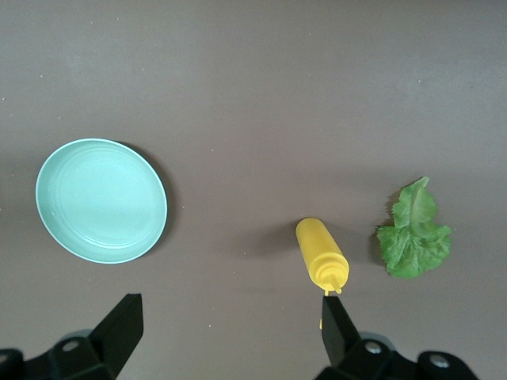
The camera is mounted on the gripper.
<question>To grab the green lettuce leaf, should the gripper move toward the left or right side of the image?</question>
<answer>Right.</answer>
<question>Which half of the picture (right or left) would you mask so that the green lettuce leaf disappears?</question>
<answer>Right.</answer>
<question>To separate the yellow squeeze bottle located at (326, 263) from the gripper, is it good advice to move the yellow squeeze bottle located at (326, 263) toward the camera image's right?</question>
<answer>Yes.</answer>
